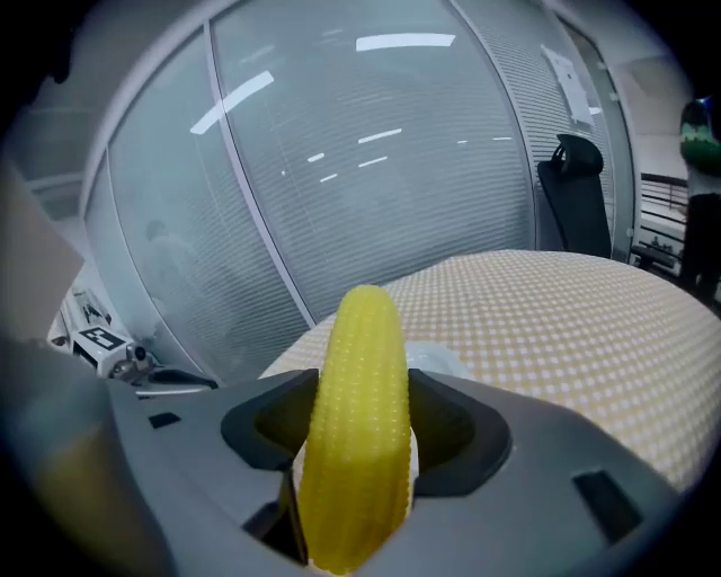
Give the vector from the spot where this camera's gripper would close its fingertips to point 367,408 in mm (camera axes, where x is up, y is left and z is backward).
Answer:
(1, -10, 42)

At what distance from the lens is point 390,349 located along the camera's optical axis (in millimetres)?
88

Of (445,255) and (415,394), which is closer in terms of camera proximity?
(415,394)

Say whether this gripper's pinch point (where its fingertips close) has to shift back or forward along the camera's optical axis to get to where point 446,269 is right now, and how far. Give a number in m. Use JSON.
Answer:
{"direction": "forward", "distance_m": 0.360}

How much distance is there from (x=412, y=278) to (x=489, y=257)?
0.799ft

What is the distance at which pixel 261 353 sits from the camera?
0.800 metres

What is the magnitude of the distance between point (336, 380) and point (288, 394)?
0.023 metres

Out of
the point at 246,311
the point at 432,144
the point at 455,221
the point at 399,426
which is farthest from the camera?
the point at 246,311

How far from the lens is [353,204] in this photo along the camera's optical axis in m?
0.530

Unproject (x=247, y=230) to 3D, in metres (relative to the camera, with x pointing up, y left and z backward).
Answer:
(0.216, 0.429, -0.552)

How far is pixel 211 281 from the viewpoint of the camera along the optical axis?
63.6 cm

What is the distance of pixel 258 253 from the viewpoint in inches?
23.20

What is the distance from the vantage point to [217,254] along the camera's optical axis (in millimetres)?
585

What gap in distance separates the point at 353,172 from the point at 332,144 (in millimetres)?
116

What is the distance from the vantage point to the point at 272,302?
2.216ft

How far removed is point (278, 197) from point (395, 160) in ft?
1.348

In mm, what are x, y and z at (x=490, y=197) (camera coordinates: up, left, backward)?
(337, -482, -502)

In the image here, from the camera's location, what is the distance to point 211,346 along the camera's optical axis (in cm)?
80.7

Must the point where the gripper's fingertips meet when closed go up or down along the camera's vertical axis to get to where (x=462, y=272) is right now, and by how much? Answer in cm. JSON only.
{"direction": "up", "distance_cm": 9.6}

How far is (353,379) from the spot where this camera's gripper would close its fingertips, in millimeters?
35

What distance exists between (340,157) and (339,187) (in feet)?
0.329

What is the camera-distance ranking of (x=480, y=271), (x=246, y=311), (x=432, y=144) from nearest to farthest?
(x=480, y=271) < (x=432, y=144) < (x=246, y=311)

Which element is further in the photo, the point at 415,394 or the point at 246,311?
the point at 246,311

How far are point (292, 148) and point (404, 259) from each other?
551 millimetres

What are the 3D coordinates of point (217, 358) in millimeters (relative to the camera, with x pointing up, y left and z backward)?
(-453, 916, -851)

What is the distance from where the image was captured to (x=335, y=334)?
9.8 cm

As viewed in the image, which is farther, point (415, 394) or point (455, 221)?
point (455, 221)
